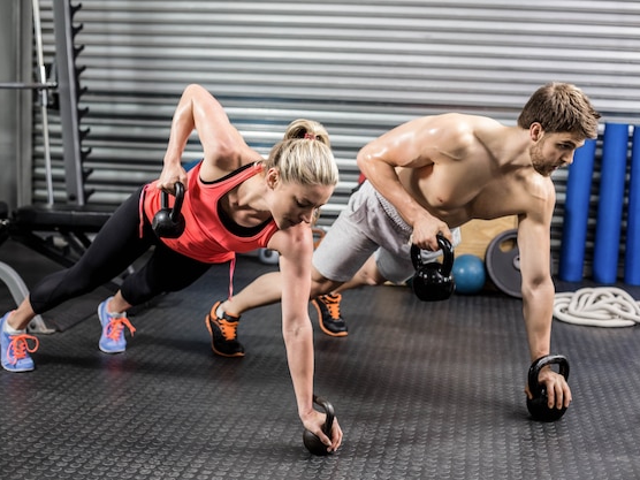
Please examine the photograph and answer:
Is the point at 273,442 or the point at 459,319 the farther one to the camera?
the point at 459,319

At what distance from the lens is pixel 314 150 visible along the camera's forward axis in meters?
2.16

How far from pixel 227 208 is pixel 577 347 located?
1.81 meters

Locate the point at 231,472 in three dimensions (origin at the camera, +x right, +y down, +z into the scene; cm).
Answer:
(-23, 61, 227)

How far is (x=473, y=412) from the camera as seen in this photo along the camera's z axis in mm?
2777

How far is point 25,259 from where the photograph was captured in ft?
17.1

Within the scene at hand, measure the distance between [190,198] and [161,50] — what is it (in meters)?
3.09

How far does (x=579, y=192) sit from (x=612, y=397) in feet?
7.51

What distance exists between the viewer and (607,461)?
7.88 feet

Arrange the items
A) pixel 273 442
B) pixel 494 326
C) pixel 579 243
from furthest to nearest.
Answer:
1. pixel 579 243
2. pixel 494 326
3. pixel 273 442

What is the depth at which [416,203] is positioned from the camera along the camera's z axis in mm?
2622

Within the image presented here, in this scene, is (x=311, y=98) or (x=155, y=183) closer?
(x=155, y=183)

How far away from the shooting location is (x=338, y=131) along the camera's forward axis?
543 cm

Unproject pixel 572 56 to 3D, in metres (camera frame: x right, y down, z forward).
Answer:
(1.53, -1.11, 5.19)

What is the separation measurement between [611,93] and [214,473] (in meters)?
3.89

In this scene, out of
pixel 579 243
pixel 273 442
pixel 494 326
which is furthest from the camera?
pixel 579 243

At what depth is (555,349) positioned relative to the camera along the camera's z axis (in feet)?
11.8

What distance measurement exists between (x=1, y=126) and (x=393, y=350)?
334 centimetres

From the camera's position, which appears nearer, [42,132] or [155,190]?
[155,190]

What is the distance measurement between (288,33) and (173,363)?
9.20 ft

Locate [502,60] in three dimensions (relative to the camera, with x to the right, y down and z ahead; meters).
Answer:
(1.12, -1.10, 5.26)

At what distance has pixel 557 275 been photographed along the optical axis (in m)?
5.23

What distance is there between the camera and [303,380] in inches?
92.5
